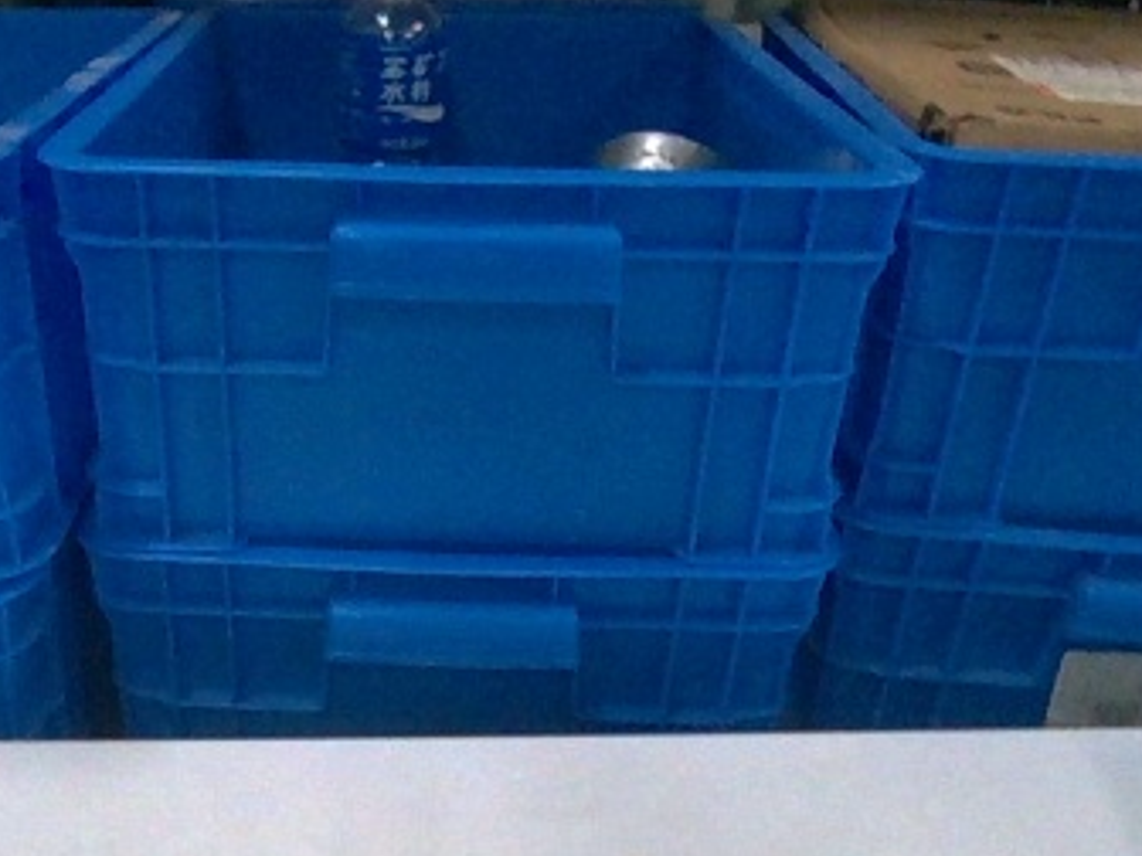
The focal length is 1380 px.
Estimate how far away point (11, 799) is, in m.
0.51
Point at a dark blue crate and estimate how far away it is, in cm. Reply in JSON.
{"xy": [1130, 344], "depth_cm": 54.5}
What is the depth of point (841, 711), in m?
0.65
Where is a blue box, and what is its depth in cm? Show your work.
Position in the image: (518, 351)
Endpoints: (83, 280), (871, 280)
Span in the image = 871 − 83 = 788 px
Actual span ≈ 29.0 cm
Depth = focal length × actual span ÷ span in the image = 1380 × 29.0 ÷ 788 = 50.8 cm
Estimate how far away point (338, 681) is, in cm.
59.4
